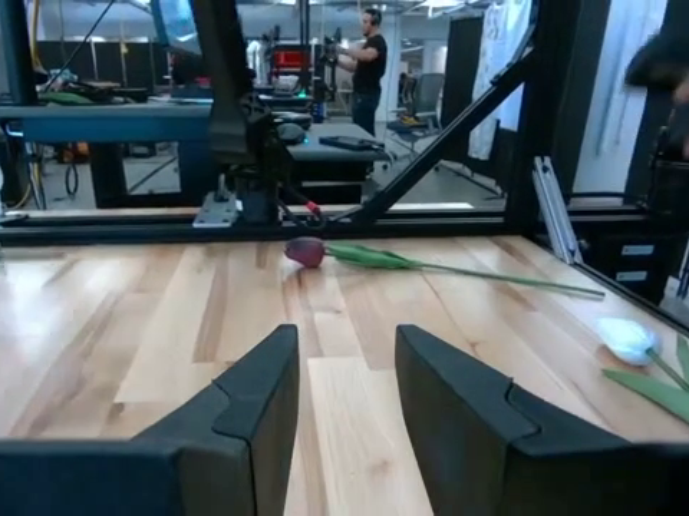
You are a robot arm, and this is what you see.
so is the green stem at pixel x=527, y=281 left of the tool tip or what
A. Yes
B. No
B

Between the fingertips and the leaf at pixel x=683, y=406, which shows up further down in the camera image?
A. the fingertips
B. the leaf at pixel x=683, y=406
B

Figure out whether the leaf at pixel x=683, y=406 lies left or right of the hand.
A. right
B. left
A

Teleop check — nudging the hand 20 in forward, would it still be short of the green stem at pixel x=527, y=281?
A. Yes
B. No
B

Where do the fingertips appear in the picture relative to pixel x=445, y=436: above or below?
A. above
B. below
A

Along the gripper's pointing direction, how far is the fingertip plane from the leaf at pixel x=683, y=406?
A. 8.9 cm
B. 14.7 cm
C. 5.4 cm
B

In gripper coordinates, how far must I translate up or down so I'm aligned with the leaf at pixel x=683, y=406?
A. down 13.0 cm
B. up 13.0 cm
A

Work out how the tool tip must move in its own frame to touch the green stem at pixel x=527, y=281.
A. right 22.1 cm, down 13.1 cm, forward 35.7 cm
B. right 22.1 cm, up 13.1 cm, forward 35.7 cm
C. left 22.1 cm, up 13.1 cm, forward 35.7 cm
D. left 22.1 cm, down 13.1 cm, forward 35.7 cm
A

